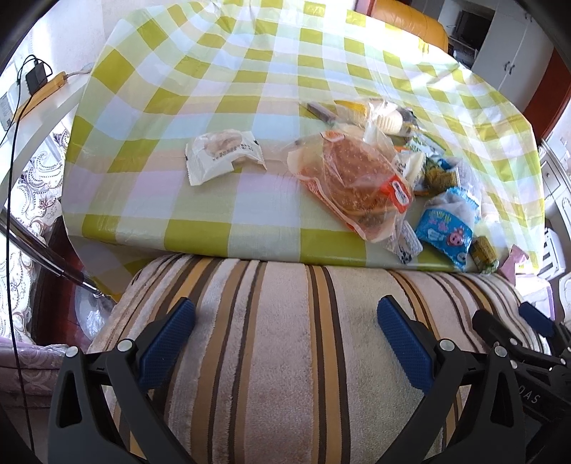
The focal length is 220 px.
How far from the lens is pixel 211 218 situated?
0.176m

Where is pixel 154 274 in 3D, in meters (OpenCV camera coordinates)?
(-0.106, 0.030, 0.152)

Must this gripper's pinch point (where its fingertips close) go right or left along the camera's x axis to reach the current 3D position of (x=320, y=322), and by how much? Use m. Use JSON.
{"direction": "right", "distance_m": 0.018}

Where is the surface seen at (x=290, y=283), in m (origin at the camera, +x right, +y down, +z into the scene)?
(0.003, 0.028, 0.130)

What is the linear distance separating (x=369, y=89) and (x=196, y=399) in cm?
50.8

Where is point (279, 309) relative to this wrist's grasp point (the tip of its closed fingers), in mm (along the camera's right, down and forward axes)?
(-3, 3, -18)

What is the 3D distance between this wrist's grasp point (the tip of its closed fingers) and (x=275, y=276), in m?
0.014

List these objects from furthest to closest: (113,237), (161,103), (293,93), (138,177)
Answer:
(293,93), (161,103), (138,177), (113,237)

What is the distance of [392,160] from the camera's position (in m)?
0.176

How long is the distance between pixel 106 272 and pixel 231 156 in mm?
230

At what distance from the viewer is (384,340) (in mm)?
98

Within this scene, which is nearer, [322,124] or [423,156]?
[423,156]

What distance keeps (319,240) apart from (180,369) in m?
0.138

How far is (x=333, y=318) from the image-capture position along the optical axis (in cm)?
11.0

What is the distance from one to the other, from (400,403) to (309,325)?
6.2cm

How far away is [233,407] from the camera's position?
68 mm

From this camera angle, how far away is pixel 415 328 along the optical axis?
0.252 feet

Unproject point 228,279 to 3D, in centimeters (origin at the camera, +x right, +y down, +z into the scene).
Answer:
(-3.6, 2.7, 13.4)

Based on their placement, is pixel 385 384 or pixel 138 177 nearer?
pixel 385 384

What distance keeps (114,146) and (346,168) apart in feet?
0.903

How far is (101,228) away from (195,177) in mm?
111

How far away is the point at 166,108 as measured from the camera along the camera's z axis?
24.2 cm

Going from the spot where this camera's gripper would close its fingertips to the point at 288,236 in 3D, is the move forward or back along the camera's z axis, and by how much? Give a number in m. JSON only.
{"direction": "forward", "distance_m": 0.046}

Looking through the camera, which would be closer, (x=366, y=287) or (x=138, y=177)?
(x=366, y=287)

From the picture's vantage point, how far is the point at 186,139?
0.219 metres

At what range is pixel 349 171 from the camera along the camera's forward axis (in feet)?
0.516

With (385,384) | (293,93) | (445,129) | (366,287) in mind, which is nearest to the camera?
(385,384)
